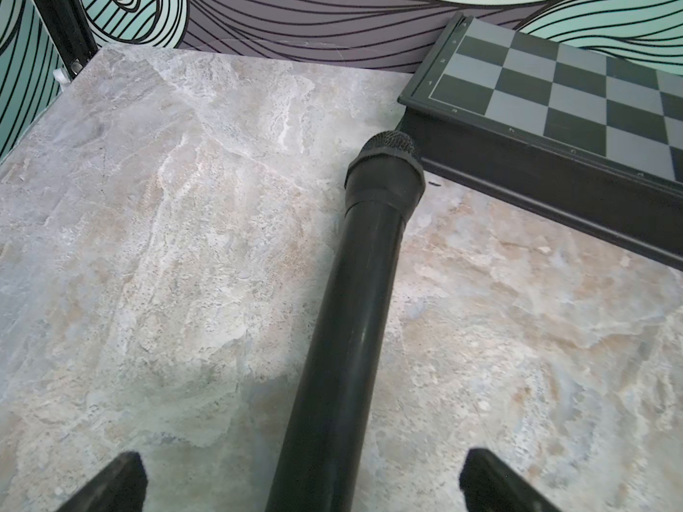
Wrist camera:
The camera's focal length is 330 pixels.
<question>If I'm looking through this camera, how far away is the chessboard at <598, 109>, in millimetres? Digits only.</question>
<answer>242</answer>
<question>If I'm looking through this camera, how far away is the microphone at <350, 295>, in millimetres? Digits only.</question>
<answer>157</answer>
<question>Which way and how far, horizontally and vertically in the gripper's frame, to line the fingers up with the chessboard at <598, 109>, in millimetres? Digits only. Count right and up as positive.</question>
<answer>[221, 85]</answer>
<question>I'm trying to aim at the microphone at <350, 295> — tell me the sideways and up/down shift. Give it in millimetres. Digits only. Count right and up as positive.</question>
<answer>[23, 11]</answer>
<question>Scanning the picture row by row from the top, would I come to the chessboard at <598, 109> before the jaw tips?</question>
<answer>yes</answer>
